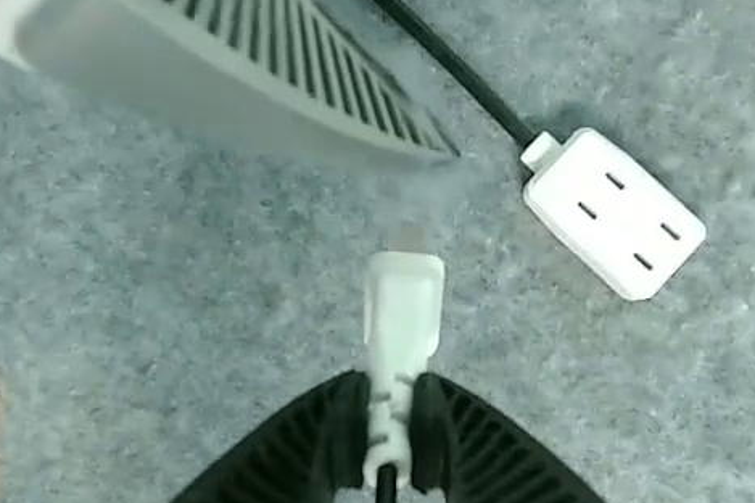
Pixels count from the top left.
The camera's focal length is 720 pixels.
Prompt: The white plug at (589,192): how wide? A rough figure will do.
Response: 0.03 m

Prompt: What's the physical length of the white plug at (589,192)? A rough figure will do.
Response: 0.06 m

Prompt: Find the distance between the white plug at (589,192) and the camera. A rough figure will do.
Response: 0.21 m

